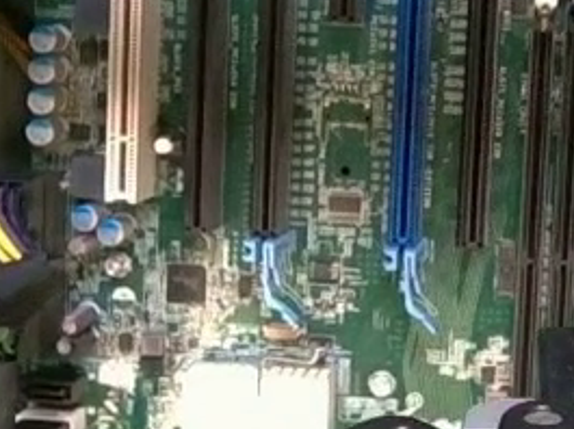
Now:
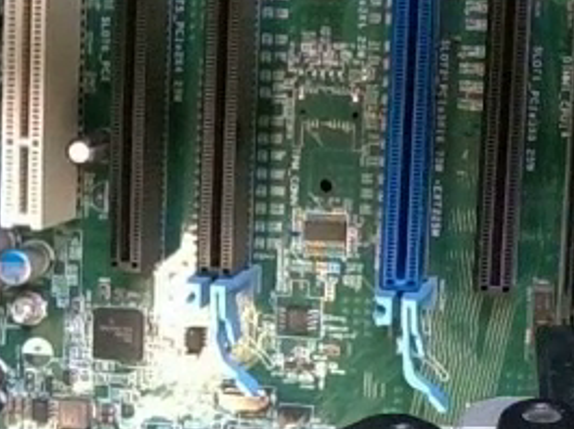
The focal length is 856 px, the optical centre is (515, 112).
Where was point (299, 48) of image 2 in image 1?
[325, 68]
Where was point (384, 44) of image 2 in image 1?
[389, 65]
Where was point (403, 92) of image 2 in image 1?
[404, 100]
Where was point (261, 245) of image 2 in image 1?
[295, 215]
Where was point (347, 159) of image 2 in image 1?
[361, 151]
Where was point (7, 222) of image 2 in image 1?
[110, 197]
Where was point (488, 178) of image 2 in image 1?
[466, 164]
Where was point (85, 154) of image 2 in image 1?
[168, 147]
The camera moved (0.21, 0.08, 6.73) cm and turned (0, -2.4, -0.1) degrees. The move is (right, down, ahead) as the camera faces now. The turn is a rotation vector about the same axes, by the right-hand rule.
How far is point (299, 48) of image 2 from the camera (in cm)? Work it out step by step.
Same point in image 1: (325, 68)
Lens distortion: small
Without the rotation = (325, 68) rotated by (0, 2.4, 0.1) degrees = (362, 68)
Disparity in x = 362 - 299 = 63 px
Pixels from centre = 362 - 515 = -153 px
Depth = (focal length × move right - pixels from centre × move ahead) / disparity = (856 × 0.21 - (-153) × 6.73) / 63 = (179.76 - (-1029.69)) / 63 = 1209.45 / 63 = 19.2 cm
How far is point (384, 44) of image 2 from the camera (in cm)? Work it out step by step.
Same point in image 1: (389, 65)
Lens distortion: small
Without the rotation = (389, 65) rotated by (0, 2.4, 0.1) degrees = (426, 65)
Disparity in x = 426 - 384 = 42 px
Pixels from centre = 426 - 515 = -89 px
Depth = (focal length × move right - pixels from centre × move ahead) / disparity = (856 × 0.21 - (-89) × 6.73) / 42 = (179.76 - (-598.97)) / 42 = 778.73 / 42 = 18.5 cm
